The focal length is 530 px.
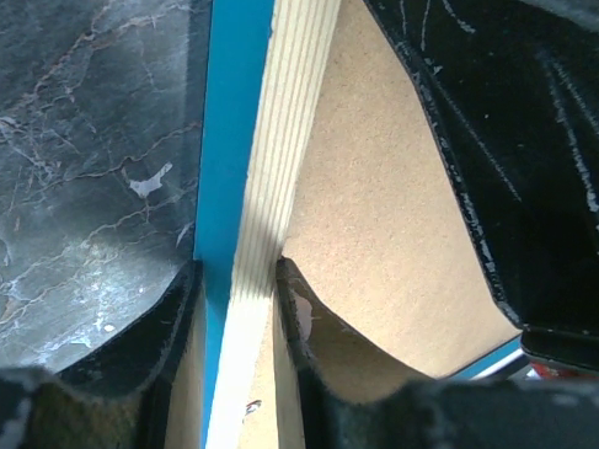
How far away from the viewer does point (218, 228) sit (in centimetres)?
13.3

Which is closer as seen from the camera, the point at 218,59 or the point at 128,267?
the point at 218,59

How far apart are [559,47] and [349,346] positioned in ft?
0.177

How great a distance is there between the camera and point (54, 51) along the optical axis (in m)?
0.088

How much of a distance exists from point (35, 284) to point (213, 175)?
1.97 inches

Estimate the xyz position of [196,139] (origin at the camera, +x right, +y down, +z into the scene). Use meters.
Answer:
(-0.024, -0.020, 0.122)

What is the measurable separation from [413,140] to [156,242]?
0.276 feet

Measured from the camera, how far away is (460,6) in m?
0.082

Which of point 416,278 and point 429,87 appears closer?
point 429,87

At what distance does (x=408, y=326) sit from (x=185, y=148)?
178mm

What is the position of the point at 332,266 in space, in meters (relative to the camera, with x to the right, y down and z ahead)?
(0.011, 0.014, 0.190)

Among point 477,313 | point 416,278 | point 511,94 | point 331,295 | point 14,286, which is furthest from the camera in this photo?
point 477,313

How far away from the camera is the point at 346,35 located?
123 millimetres

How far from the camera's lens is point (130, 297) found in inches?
5.75

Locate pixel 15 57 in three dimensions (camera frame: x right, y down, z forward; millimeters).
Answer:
(-49, -29, 85)

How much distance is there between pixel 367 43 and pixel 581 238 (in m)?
0.064

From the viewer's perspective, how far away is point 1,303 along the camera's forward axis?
0.119 metres

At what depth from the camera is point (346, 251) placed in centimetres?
18.8

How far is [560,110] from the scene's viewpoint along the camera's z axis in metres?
0.083

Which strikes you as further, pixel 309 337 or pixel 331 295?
pixel 331 295

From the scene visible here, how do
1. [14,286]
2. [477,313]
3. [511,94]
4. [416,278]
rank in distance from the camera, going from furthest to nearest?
[477,313] > [416,278] > [14,286] > [511,94]

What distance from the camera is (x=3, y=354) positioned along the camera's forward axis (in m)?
0.131
